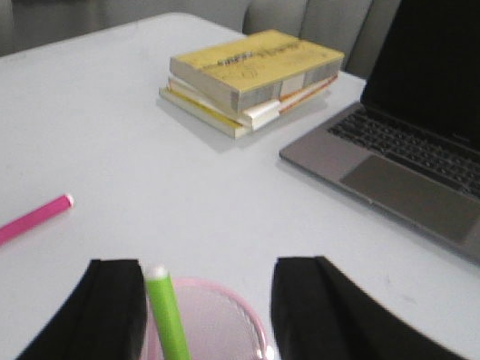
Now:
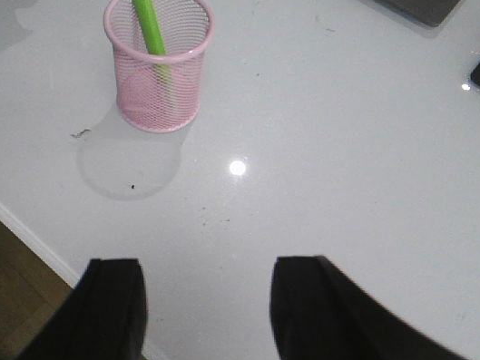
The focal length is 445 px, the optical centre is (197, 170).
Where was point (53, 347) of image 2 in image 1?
on the gripper
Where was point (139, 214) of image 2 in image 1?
out of view
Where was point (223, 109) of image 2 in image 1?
out of view
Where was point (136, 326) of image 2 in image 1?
on the gripper
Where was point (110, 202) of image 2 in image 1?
out of view
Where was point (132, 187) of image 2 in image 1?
out of view
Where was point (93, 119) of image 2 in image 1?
out of view
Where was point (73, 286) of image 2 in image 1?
out of view
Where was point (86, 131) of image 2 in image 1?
out of view
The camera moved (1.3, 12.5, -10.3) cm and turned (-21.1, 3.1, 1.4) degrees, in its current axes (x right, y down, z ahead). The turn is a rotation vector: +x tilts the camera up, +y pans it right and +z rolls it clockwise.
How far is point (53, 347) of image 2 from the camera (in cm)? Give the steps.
Match in image 1: it moves with the camera, so can't triangulate
Depth by eye ≈ 8.2 cm
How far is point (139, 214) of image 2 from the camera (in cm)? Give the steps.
Match in image 1: out of view, so can't triangulate
Depth by eye ≈ 38.1 cm
